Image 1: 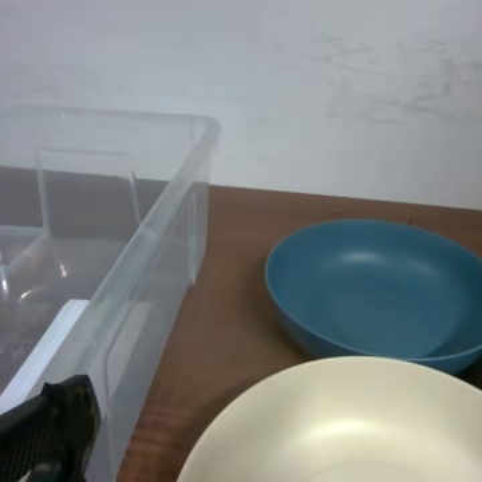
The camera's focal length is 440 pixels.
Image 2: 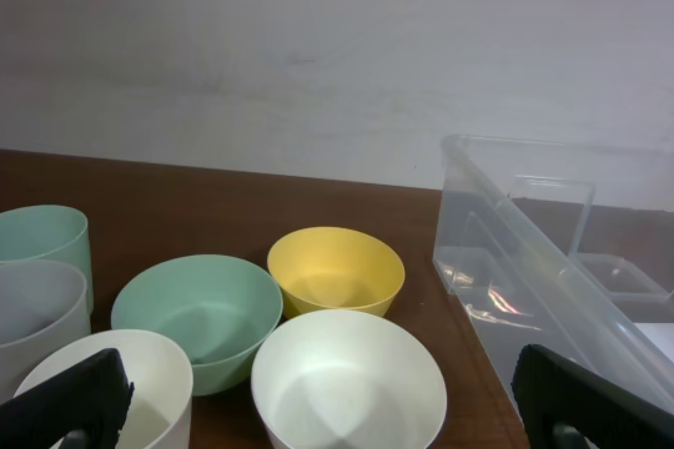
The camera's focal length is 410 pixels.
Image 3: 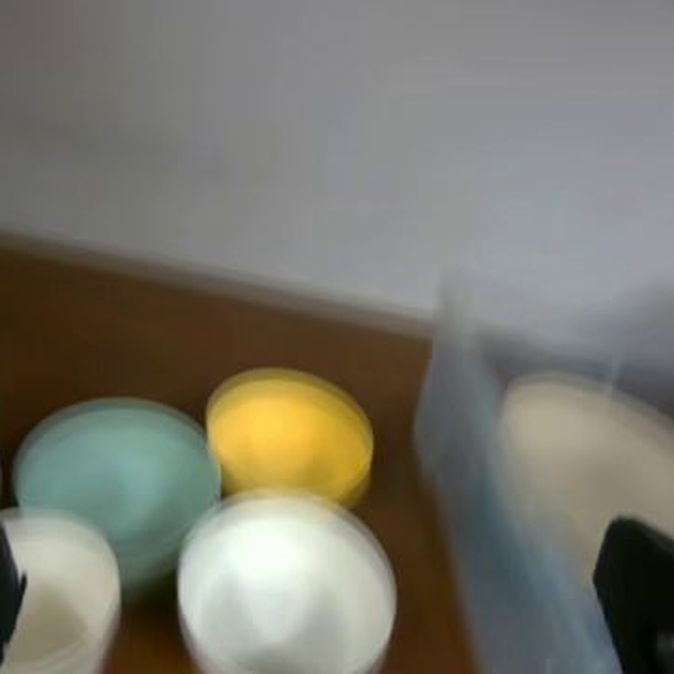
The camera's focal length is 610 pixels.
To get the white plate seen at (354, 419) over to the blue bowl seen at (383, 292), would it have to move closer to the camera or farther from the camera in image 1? farther
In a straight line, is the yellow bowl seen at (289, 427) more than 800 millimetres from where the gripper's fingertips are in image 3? no
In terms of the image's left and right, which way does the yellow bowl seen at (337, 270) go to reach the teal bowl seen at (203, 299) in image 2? left
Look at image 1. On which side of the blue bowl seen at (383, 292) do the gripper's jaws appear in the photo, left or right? left
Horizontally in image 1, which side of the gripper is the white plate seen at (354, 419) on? right
